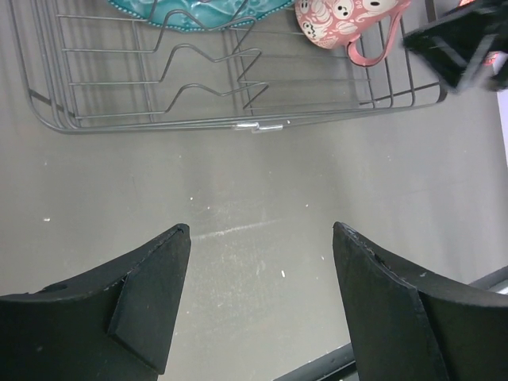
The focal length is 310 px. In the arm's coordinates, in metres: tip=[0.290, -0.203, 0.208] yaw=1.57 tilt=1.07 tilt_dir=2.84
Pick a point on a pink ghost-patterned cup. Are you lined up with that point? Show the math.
Pink ghost-patterned cup: at (332, 24)
Spot straight below the gripper: (174, 229)
Error right in the image ≈ 0.156 m
Error up in the image ≈ 0.232 m
Image right, in the arm's axes = (cos(yaw), sin(yaw)) = (cos(1.57), sin(1.57)) = (0.001, 1.000)
Image up, in the arm's axes = (-sin(yaw), cos(yaw)) = (-1.000, 0.001)
Move = error right * image right + error up * image up = 0.156 * (0.001, 1.000) + 0.232 * (-1.000, 0.001) = (-0.232, 0.156) m
New position = tip + move = (0.290, -0.203) + (-0.232, 0.156) = (0.058, -0.047) m
Length of the move = sqrt((-0.232)^2 + 0.156^2) = 0.280 m
Lined up (within 0.02 m)? 0.280 >= 0.02, so no
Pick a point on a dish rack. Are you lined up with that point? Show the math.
Dish rack: at (121, 73)
Spot straight below the gripper: (174, 229)
Error right in the image ≈ -0.058 m
Error up in the image ≈ 0.152 m
Image right, in the arm's axes = (cos(yaw), sin(yaw)) = (cos(1.57), sin(1.57)) = (0.001, 1.000)
Image up, in the arm's axes = (-sin(yaw), cos(yaw)) = (-1.000, 0.001)
Move = error right * image right + error up * image up = -0.058 * (0.001, 1.000) + 0.152 * (-1.000, 0.001) = (-0.152, -0.058) m
New position = tip + move = (0.290, -0.203) + (-0.152, -0.058) = (0.138, -0.261) m
Length of the move = sqrt((-0.152)^2 + (-0.058)^2) = 0.163 m
Lined up (within 0.02 m)? 0.163 >= 0.02, so no
